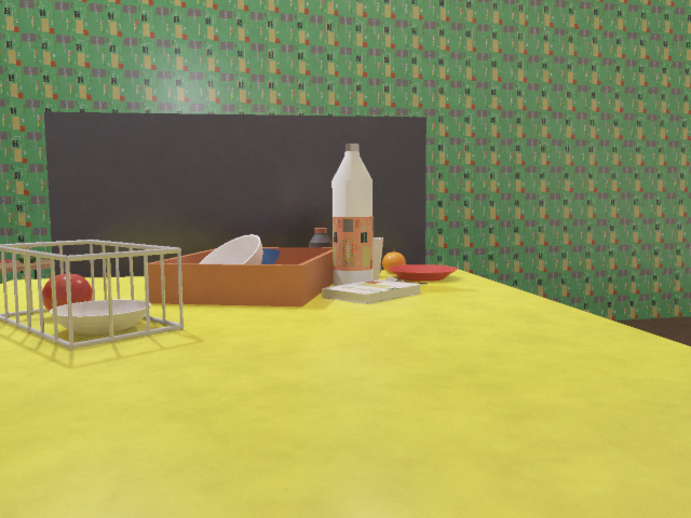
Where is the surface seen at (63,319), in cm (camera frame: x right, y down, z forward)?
(-39.1, 8.5, 82.1)

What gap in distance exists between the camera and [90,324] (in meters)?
0.819

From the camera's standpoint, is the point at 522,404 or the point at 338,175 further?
the point at 338,175

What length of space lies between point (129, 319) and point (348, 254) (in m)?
0.530

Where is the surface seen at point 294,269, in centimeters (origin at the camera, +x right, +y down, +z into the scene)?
(-9.2, 1.8, 106.0)

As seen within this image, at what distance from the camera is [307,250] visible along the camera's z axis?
145.4 cm

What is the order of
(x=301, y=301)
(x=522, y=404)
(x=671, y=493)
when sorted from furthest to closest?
(x=301, y=301) → (x=522, y=404) → (x=671, y=493)

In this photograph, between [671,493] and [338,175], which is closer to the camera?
[671,493]

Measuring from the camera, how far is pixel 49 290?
3.122 ft

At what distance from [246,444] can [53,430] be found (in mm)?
170

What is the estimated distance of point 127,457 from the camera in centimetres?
44.3

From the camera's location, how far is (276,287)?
3.506 feet

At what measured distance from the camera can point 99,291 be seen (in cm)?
126.2

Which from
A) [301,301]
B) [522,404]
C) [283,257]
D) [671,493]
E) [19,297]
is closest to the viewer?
[671,493]

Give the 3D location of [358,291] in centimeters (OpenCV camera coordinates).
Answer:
(2.5, 6.2, 111.1)

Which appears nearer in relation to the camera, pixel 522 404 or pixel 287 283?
pixel 522 404

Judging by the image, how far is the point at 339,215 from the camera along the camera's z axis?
1263 millimetres

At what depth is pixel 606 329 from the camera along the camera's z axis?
0.860 metres

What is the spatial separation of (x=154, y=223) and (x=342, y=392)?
1.392 metres

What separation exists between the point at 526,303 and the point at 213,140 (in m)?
1.146

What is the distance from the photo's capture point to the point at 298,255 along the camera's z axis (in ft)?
4.785

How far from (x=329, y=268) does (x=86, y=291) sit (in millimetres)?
522

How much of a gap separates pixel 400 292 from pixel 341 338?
359mm
